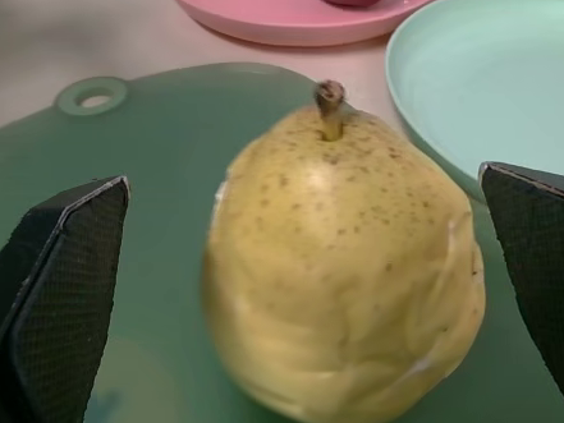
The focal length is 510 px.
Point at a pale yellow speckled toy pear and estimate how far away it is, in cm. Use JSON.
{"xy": [344, 290], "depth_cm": 9.3}
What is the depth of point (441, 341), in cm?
10.1
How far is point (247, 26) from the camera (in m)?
0.280
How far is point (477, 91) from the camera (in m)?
0.251
